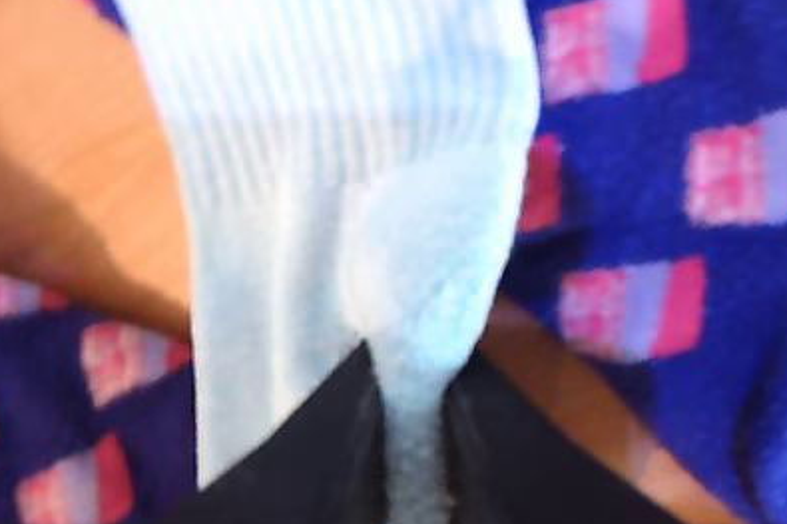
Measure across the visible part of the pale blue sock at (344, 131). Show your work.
Real span ~ 6.0 cm
Endpoints: (176, 161), (539, 98)
Span in pixels = sqrt((539 - 176)**2 + (161 - 98)**2) = 368 px
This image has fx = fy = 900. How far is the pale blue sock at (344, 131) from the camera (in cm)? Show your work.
Depth = focal length * real span / span in pixels = 900 * 6.0 / 368 = 14.7 cm
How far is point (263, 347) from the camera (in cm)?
15.2
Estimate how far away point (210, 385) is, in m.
0.153
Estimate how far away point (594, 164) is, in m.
0.137
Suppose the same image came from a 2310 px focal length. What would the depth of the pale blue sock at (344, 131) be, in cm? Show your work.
Depth = focal length * real span / span in pixels = 2310 * 6.0 / 368 = 37.7 cm
